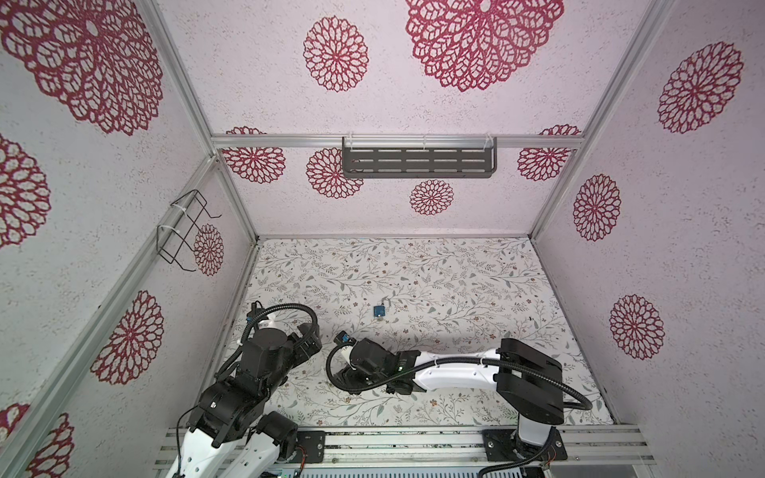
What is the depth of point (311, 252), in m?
1.187
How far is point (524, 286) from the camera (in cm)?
108.1
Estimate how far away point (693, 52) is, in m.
0.645
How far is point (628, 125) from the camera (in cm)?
81.0
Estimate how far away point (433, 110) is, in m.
0.894
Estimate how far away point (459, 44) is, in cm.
76.4
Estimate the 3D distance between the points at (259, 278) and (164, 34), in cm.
72.6
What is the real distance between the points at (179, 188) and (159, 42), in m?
0.349
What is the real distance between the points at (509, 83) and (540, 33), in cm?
11.9
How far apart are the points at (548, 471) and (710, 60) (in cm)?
96.8
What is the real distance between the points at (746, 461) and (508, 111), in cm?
95.0
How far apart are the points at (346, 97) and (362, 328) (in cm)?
70.4
